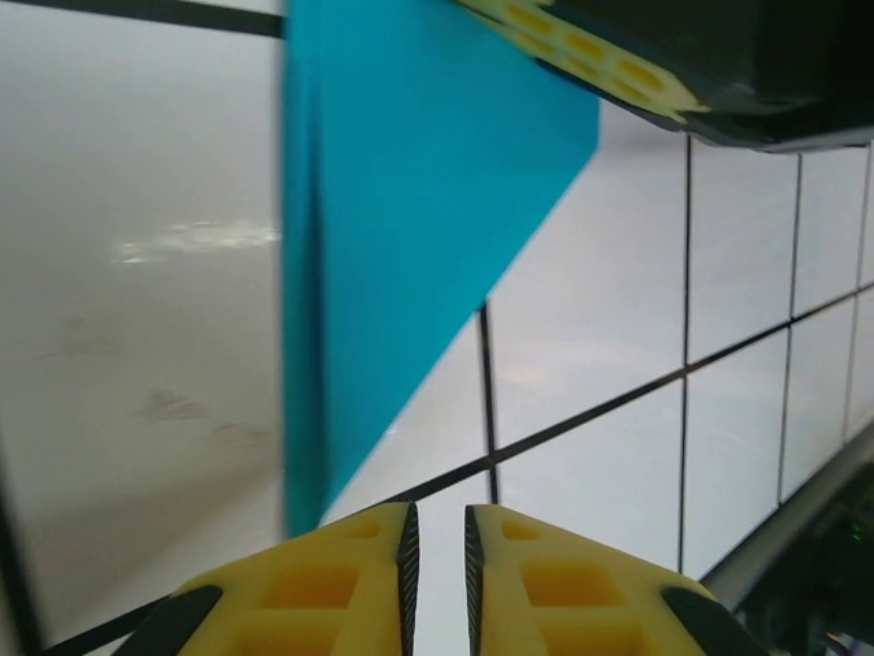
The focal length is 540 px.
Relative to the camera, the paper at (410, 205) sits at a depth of 11.8 cm.
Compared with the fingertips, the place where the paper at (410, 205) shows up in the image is higher.
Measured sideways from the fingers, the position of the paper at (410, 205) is 0.7 cm to the left.
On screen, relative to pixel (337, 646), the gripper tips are higher.
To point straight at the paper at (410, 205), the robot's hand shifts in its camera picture up.
